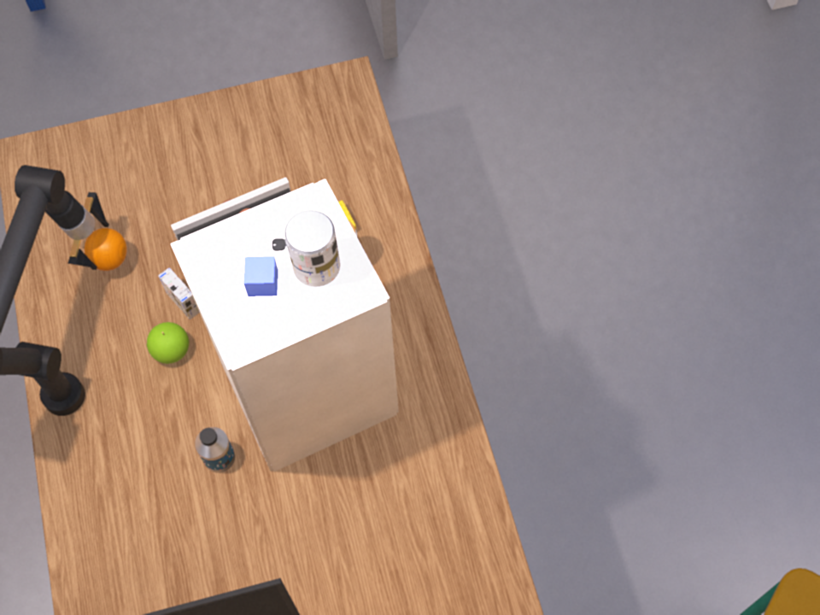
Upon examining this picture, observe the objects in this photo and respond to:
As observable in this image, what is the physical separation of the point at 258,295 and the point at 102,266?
2.002 ft

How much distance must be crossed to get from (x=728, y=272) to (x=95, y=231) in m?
1.658

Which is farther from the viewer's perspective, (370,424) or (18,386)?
(18,386)

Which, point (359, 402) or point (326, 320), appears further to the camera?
point (359, 402)

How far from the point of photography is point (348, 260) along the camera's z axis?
5.723ft

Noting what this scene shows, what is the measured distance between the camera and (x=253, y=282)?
1679mm

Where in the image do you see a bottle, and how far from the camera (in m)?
(214,449), 2.017 m

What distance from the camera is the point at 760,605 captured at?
7.860ft

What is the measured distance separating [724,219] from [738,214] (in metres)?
0.042

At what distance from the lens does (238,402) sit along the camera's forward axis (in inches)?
84.95

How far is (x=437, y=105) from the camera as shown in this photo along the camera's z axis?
10.712ft

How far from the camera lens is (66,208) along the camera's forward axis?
2.035 m

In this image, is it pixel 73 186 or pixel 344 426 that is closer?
pixel 344 426

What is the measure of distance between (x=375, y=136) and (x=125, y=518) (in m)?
0.937

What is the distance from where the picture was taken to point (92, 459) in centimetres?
211.3

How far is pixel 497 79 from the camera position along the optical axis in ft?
10.829

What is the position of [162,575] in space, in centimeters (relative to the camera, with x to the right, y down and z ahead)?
(-43.8, 47.4, 201.6)

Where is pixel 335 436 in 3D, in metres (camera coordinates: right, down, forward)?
(-0.137, 0.235, 2.086)

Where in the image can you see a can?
(313,248)
